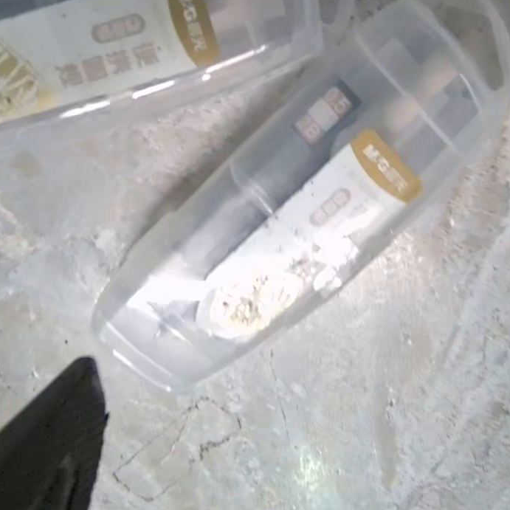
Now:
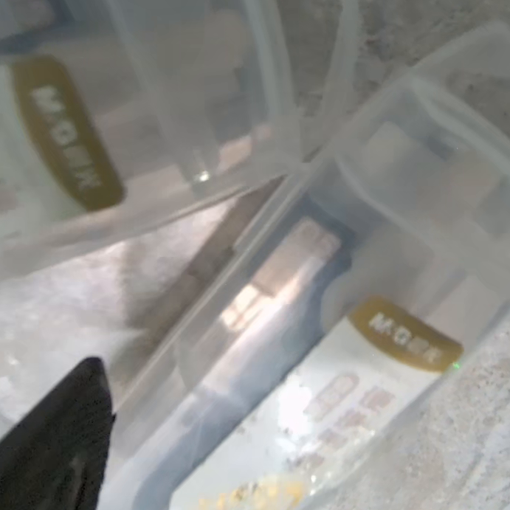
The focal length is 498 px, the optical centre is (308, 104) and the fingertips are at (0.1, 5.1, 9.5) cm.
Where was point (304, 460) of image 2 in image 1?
[304, 262]
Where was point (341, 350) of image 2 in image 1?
[342, 168]
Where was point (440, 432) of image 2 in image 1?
[424, 301]
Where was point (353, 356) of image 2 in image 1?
[349, 175]
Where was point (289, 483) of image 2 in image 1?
[291, 280]
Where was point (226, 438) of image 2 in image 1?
[254, 231]
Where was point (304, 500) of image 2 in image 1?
[301, 299]
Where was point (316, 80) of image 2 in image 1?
[332, 8]
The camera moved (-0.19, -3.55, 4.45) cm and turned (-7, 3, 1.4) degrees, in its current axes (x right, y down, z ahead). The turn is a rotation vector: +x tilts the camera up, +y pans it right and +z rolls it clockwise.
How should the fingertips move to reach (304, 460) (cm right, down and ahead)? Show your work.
In image 1: (304, 262)
Lens distortion: small
Corrected for the turn = (304, 262) rotated by (7, -3, -1.4) degrees = (281, 198)
Shift in y = 198 - 460 = -262 px
Pixels from centre = 198 - 104 = 94 px
Depth = (focal length * move down - pixels from centre * move ahead) / shift = (498 * (-3.55) - 94 * 4.45) / (-262) = (-1767.9 - 418.3) / (-262) = -2186.2 / (-262) = 8.3 cm
Right of the camera ≈ -0.1 cm
Down from the camera ≈ 5.6 cm
From the fingertips = (right, down, depth) - fingertips = (-0.1, 5.6, 8.3) - (0.1, 5.1, 9.5) = (-0.2, 0.5, -1.2) cm
Between the fingers? yes
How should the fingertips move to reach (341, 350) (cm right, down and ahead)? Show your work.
In image 1: (342, 168)
Lens distortion: small
Corrected for the turn = (342, 168) rotated by (7, -3, -1.4) degrees = (316, 106)
Shift in y = 106 - 350 = -244 px
Pixels from centre = 106 - 104 = 2 px
Depth = (focal length * move down - pixels from centre * move ahead) / shift = (498 * (-3.55) - 2 * 4.45) / (-244) = (-1767.9 - 8.9) / (-244) = -1776.8 / (-244) = 7.3 cm
Right of the camera ≈ 0.5 cm
Down from the camera ≈ 3.4 cm
From the fingertips = (right, down, depth) - fingertips = (0.5, 3.4, 7.3) - (0.1, 5.1, 9.5) = (0.4, -1.7, -2.2) cm
Between the fingers? no
